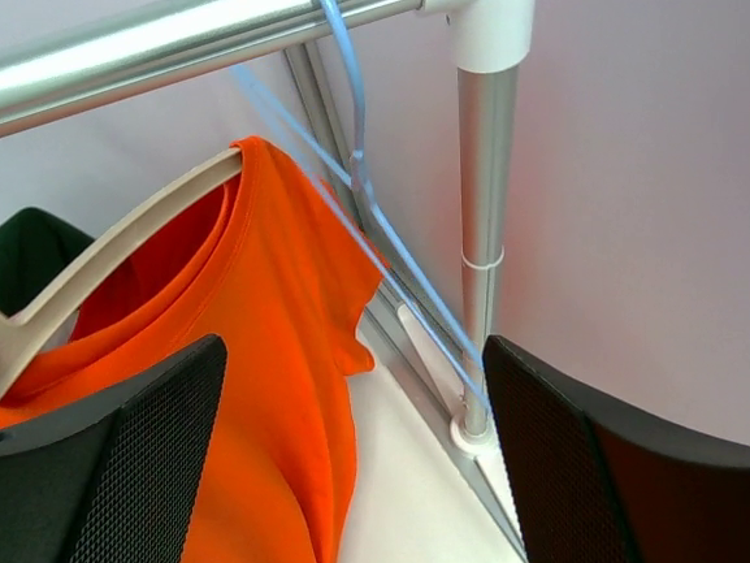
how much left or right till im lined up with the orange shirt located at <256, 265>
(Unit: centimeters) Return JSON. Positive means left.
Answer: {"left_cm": 6.9}
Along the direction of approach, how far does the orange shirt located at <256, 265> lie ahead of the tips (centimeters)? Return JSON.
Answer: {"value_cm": 14.8}
